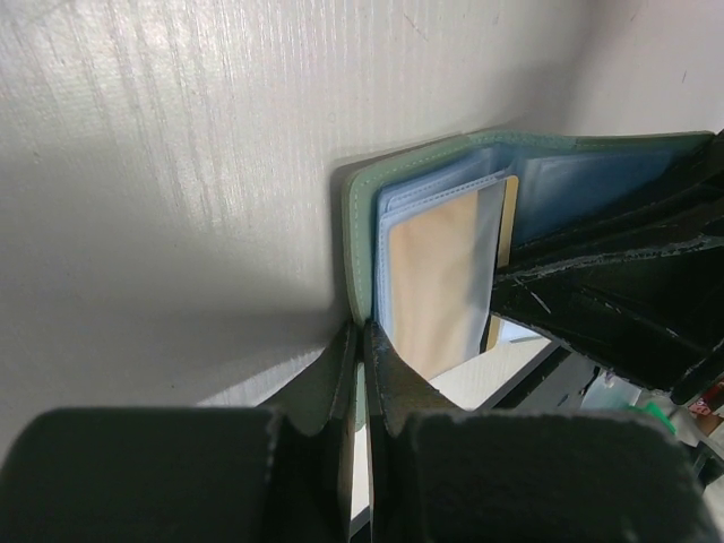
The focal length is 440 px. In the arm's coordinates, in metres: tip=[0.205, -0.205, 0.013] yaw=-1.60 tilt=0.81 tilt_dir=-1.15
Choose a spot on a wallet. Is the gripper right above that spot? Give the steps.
Wallet: pixel (436, 215)
Going straight down, the gripper lands at: (352, 323)
Gap right in the picture: about 0.028 m
Gap up in the picture: about 0.035 m
Picture right, in the arm's axes = (cos(yaw), sin(yaw)) = (cos(-1.60), sin(-1.60)) = (-0.029, -1.000)
Picture up, in the arm's axes = (-sin(yaw), cos(yaw)) = (1.000, -0.029)
Move = gap right * picture right + gap up * picture up = 0.028 * (-0.029, -1.000) + 0.035 * (1.000, -0.029) = (0.034, -0.029) m
Goal = tip + move = (0.205, -0.205) + (0.034, -0.029) = (0.239, -0.234) m
Distance to move = sqrt(0.034^2 + (-0.029)^2) = 0.045 m
Lined up (within 0.02 m)? 0.045 >= 0.02, so no
